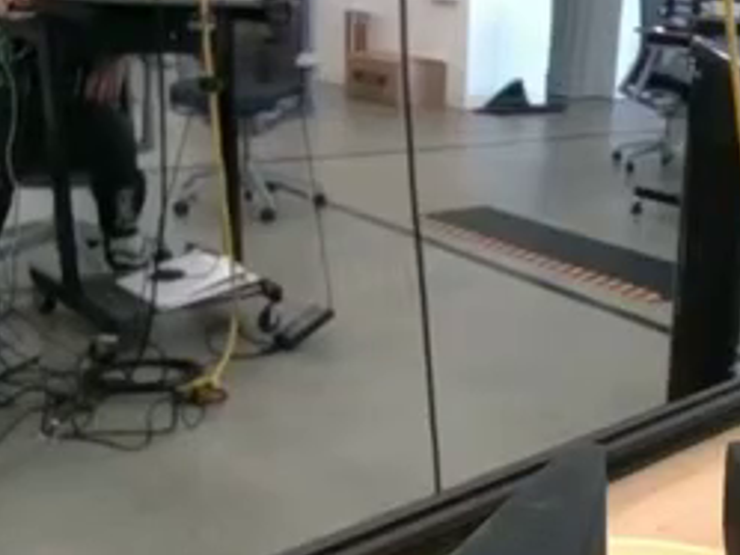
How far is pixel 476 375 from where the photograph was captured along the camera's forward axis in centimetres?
281.9

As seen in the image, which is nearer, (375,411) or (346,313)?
(375,411)

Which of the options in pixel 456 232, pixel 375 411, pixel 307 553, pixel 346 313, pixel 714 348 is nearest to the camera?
pixel 307 553

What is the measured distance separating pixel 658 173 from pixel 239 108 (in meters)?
2.555

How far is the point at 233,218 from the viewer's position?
321.3cm

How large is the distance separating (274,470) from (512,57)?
4559mm

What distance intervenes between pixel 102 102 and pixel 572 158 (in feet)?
10.029

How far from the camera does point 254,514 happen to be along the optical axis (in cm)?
210.6

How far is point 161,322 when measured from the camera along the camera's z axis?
306.4 cm

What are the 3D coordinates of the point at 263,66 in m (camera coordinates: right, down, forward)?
(-0.333, -0.696, 3.375)

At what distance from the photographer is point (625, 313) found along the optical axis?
10.904 ft

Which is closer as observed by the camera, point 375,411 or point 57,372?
point 375,411

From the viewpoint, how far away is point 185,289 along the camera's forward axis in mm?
2994

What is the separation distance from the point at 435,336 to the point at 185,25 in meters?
1.159

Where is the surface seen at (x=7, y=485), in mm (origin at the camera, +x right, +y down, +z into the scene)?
(-773, 459, 2278)

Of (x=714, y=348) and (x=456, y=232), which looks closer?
(x=714, y=348)

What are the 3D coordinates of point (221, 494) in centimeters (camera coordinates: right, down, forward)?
(-31.4, 47.8, 219.5)

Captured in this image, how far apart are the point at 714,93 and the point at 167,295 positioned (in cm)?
178.6

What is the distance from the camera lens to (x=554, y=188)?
4.968 metres

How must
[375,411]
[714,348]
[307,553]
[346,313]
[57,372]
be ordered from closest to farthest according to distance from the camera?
[307,553] < [714,348] < [375,411] < [57,372] < [346,313]

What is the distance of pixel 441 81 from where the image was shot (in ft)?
21.368

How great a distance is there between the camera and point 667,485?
47.7 centimetres

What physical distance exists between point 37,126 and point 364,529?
9.656ft
